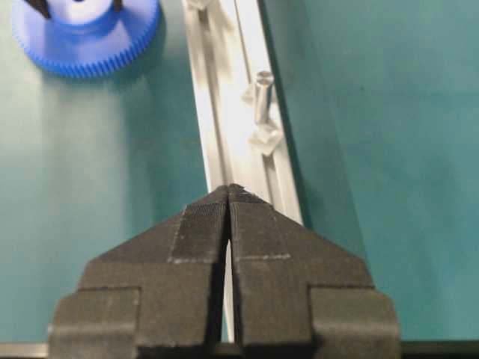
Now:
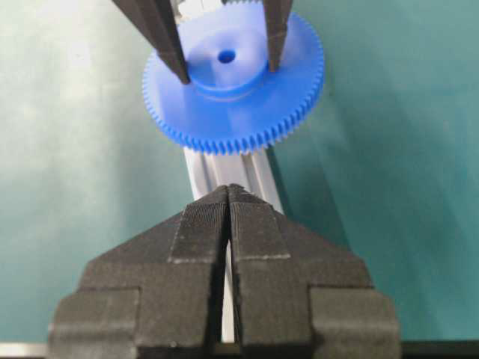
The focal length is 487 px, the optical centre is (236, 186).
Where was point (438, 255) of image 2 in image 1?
[457, 280]
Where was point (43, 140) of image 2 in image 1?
[46, 118]
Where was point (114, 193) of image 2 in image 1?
[121, 184]
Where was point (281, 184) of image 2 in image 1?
[298, 189]
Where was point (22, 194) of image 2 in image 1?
[24, 178]
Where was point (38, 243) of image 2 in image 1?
[39, 233]
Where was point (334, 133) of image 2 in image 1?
[360, 136]
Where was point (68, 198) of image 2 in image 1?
[72, 186]
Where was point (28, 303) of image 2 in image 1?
[28, 297]
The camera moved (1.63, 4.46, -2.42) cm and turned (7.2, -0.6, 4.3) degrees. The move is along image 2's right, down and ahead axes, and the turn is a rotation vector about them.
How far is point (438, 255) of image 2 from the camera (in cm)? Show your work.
Match in image 1: (457, 280)
Lens distortion: small
With the camera's turn undone = (457, 280) rotated by (-7.2, 0.6, -4.3) degrees = (479, 328)
Shift in y = 328 − 255 = 73 px
Pixels from centre = 328 − 186 = 142 px
Depth = (focal length × move down − pixels from centre × move ahead) / shift = (487 × 4.46 − 142 × (-2.42)) / 73 = (2172.02 − (-343.64)) / 73 = 2515.66 / 73 = 34.5 cm
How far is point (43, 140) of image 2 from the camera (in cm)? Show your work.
Match in image 1: (46, 118)
Lens distortion: small
With the camera's turn undone = (46, 118) rotated by (-7.2, 0.6, -4.3) degrees = (51, 194)
Shift in y = 194 − 140 = 54 px
Pixels from centre = 194 − 186 = 8 px
Depth = (focal length × move down − pixels from centre × move ahead) / shift = (487 × 4.46 − 8 × (-2.42)) / 54 = (2172.02 − (-19.36)) / 54 = 2191.38 / 54 = 40.6 cm
